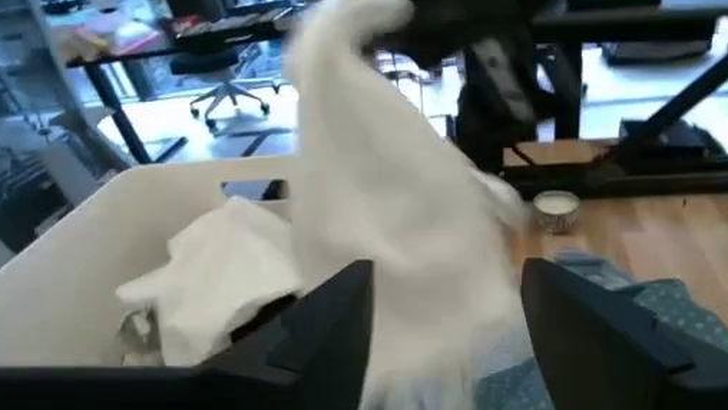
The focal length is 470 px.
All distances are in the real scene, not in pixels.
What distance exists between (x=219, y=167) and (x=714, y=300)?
57.0cm

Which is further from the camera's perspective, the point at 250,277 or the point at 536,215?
the point at 536,215

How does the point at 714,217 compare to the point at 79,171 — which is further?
the point at 79,171

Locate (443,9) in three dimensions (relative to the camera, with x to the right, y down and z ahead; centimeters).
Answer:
(3.7, -9.0, 20.9)

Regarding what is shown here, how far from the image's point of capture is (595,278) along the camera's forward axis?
48.9cm

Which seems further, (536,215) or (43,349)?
(536,215)

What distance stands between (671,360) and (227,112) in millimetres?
3929

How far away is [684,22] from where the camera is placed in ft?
2.531

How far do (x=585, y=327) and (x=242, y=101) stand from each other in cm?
379.5

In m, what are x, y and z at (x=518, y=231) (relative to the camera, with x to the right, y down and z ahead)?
(0.225, 0.039, 0.662)

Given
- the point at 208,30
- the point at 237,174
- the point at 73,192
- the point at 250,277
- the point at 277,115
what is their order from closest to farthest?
the point at 250,277 < the point at 237,174 < the point at 73,192 < the point at 208,30 < the point at 277,115

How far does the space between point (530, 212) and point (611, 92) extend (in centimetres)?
264.4

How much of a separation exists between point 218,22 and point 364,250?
7.756 feet

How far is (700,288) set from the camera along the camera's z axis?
1.669 feet

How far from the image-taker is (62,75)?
1436mm

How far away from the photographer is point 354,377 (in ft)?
0.272

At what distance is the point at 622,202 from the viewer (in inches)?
26.25

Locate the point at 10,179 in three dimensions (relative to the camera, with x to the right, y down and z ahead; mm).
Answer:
(-943, -67, 1306)

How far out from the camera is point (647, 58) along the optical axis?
3200 mm

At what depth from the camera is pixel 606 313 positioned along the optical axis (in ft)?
0.233

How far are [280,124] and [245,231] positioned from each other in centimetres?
312.8

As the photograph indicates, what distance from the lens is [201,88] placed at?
3702 mm

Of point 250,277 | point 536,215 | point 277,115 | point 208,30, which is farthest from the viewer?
point 277,115
